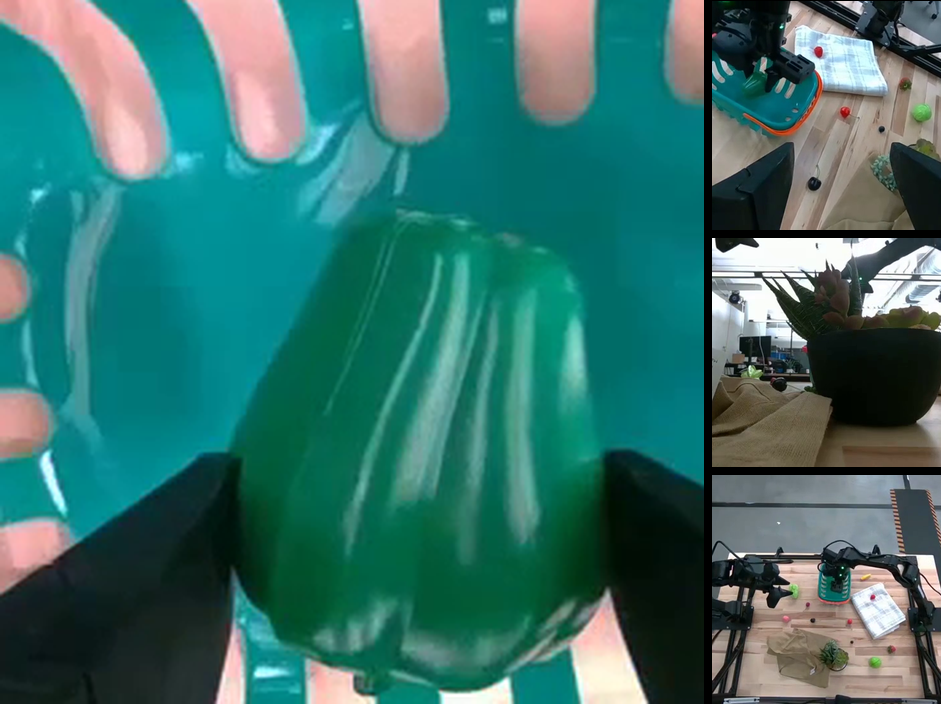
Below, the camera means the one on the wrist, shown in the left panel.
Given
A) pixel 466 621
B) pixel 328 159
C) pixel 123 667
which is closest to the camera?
pixel 123 667

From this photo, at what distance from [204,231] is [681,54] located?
0.091 m

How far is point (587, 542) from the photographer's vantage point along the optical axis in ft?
0.314

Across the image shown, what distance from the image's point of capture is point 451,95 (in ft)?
0.509

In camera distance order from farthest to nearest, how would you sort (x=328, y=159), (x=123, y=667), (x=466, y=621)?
(x=328, y=159) → (x=466, y=621) → (x=123, y=667)

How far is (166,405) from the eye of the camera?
17.3 centimetres

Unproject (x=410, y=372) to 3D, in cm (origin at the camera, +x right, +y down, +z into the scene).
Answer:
(0.6, 0.2, 9.3)

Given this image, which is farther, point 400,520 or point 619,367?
point 619,367

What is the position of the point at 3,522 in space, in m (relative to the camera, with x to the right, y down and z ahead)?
(-0.071, 0.035, 0.177)

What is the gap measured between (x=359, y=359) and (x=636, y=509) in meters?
0.034

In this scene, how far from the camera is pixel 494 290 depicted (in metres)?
0.096

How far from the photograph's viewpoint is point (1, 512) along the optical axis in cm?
17.7

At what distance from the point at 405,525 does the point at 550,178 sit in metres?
0.090

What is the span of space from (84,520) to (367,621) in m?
0.104

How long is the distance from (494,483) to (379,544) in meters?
0.014

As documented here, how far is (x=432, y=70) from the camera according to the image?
0.153m

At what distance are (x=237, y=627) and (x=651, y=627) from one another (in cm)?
10.6

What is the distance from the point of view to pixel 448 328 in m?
0.094

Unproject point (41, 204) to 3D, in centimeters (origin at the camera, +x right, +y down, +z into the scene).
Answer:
(-5.9, -2.8, 16.4)

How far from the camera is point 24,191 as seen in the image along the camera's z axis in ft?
0.528

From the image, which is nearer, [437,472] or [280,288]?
[437,472]

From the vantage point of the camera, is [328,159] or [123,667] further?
[328,159]

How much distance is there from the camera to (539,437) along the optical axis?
0.306 ft
